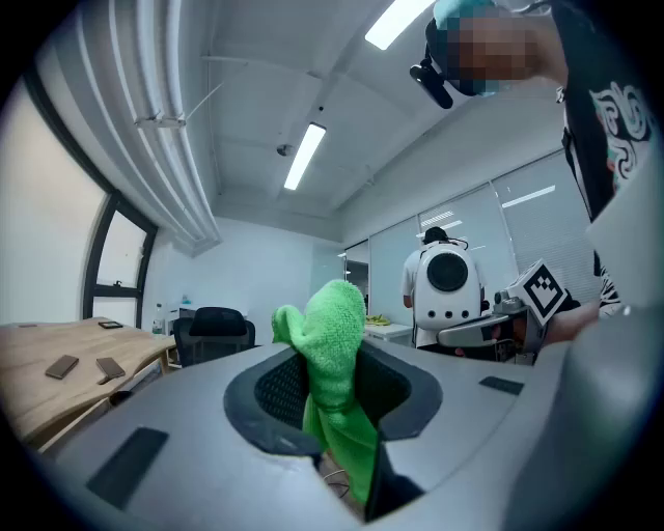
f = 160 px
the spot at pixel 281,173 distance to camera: 277 centimeters
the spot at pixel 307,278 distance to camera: 339 centimeters
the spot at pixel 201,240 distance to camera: 251 centimeters
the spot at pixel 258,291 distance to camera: 286 centimeters
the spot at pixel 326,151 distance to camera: 244 centimeters
